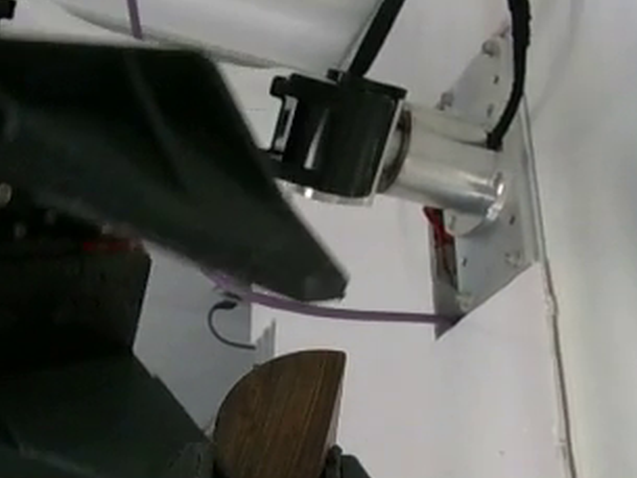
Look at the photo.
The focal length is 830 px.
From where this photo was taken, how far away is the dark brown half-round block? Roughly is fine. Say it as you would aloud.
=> one hundred twenty-seven millimetres
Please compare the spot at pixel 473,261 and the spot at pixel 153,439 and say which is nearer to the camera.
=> the spot at pixel 153,439
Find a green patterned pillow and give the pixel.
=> not in view
